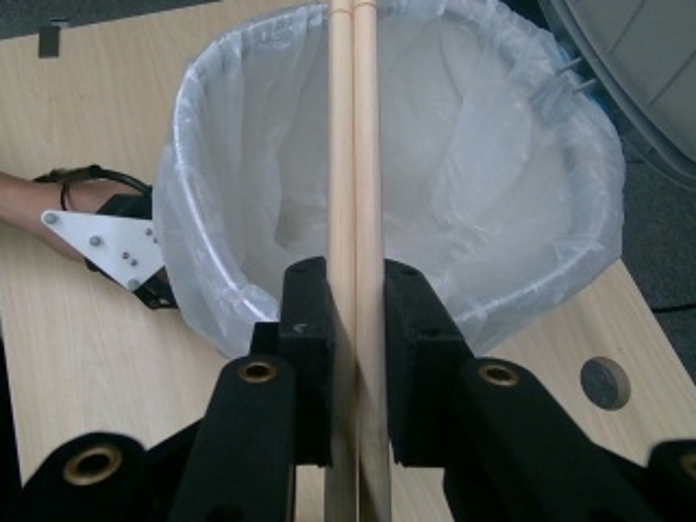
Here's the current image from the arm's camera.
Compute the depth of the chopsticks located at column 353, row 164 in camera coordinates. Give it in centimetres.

~10.7 cm

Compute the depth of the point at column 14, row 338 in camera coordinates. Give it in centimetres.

~38.8 cm

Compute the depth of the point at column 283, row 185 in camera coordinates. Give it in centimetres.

~37.6 cm

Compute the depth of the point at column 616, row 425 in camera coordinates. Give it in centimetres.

~45.8 cm

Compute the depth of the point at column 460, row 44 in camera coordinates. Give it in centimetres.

~28.8 cm

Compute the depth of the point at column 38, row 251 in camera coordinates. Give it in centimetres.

~41.8 cm

